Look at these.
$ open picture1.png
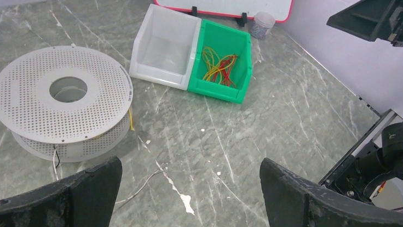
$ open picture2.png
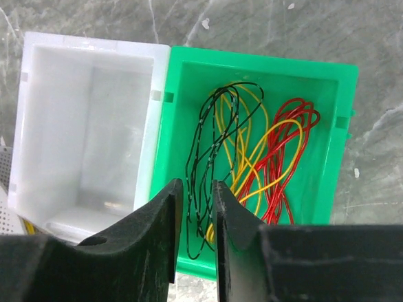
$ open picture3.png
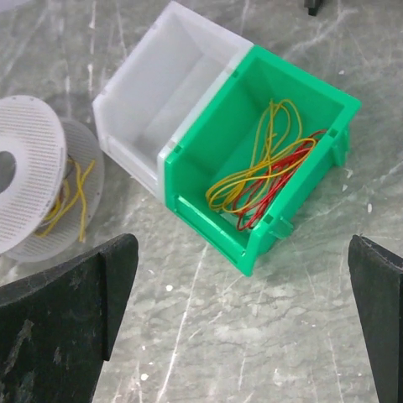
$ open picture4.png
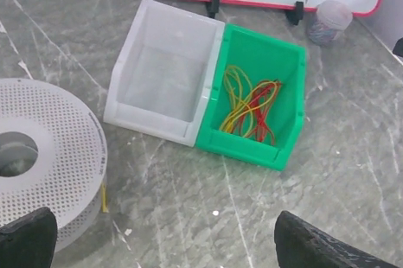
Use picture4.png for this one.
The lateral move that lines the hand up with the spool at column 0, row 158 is 0.195 meters to the left.
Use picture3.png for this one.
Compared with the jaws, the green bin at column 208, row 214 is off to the left.
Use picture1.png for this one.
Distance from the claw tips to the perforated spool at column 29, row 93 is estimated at 0.332 meters.
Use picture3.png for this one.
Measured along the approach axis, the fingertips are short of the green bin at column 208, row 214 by 0.140 meters.
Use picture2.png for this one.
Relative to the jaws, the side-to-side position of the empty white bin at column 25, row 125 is 0.139 meters to the left.
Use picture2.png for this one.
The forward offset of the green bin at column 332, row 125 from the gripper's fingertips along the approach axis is 0.048 meters.
